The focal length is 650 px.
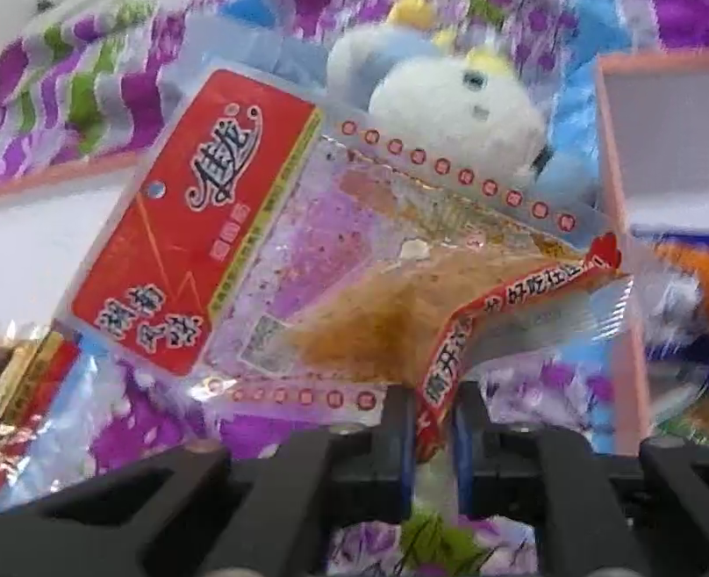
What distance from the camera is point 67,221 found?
624mm

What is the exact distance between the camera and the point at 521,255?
0.518 ft

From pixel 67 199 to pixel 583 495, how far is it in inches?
27.21

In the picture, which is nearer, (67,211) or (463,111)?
(463,111)

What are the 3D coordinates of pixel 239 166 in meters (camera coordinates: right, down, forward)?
(-0.036, -0.038, 0.200)

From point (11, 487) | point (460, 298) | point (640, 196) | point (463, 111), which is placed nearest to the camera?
point (460, 298)

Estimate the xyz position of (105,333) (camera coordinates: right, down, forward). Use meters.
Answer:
(-0.076, 0.014, 0.189)

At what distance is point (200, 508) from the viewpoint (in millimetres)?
80

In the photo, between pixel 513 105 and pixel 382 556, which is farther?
pixel 513 105

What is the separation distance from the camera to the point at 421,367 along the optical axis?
0.457 feet

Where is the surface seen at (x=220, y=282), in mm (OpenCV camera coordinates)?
(-40, -2, 193)

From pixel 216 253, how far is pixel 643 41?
59.4 cm

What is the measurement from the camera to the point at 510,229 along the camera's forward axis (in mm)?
174

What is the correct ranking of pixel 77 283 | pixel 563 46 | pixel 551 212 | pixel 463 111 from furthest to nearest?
pixel 563 46 > pixel 463 111 > pixel 77 283 > pixel 551 212

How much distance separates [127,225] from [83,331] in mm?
36

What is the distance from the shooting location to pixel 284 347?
0.585 feet

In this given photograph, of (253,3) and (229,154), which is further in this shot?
(253,3)

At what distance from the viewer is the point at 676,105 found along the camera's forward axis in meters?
0.423

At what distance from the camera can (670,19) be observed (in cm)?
60.1

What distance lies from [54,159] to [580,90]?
64.6 cm

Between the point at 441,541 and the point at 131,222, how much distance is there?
192 mm

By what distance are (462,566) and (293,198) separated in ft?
0.594

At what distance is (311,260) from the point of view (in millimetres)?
190
